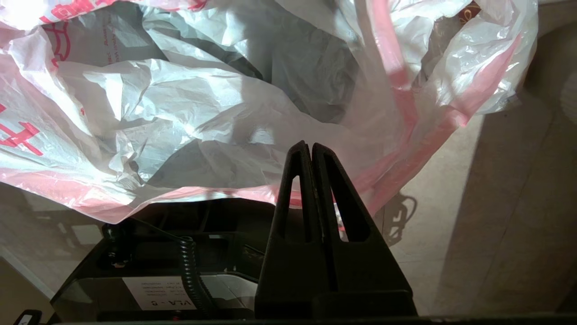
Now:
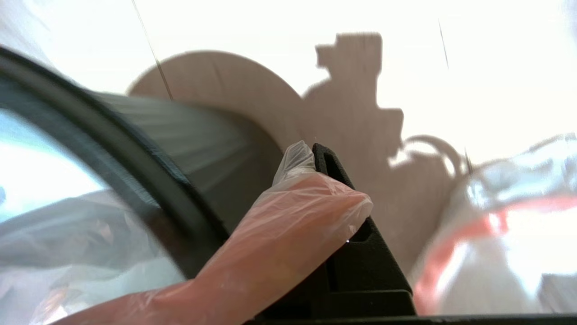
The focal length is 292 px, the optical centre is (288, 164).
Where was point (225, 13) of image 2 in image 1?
out of view
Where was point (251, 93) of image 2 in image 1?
out of view
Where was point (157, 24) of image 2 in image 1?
out of view
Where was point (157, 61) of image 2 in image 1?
out of view
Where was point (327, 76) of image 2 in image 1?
out of view
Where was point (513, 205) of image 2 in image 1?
out of view
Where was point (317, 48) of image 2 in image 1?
out of view
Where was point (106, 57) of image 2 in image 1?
out of view
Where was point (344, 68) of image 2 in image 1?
out of view
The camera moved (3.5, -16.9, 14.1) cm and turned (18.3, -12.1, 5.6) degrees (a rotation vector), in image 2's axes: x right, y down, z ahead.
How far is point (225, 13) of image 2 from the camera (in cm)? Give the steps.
In image 1: out of view, so can't triangulate
Estimated depth ≈ 29.2 cm
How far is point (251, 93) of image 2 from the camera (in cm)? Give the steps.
In image 1: out of view, so can't triangulate
Estimated depth ≈ 31.1 cm
